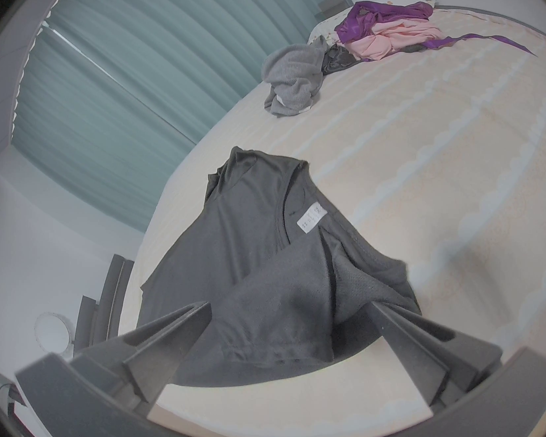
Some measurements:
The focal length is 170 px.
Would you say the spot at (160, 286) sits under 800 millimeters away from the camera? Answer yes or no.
yes
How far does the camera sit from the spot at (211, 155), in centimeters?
about 63.1 centimeters
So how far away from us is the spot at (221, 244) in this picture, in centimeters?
about 26.4 centimeters
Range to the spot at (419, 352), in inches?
about 1.6 inches
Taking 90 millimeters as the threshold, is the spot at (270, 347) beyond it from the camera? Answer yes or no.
yes
